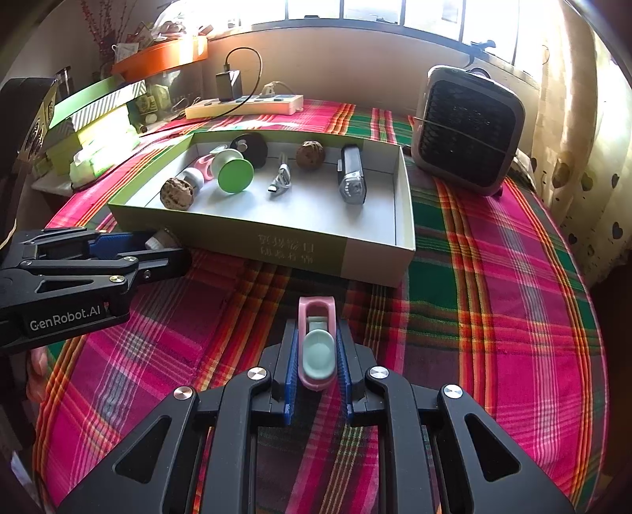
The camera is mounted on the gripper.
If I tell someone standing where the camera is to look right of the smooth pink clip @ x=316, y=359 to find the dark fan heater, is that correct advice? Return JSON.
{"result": "yes"}

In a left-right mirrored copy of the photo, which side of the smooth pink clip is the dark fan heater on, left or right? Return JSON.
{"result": "left"}

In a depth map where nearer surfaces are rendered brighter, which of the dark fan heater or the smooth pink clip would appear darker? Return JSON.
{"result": "the dark fan heater"}

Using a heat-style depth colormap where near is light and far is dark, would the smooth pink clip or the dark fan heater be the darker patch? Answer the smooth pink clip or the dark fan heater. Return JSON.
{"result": "the dark fan heater"}

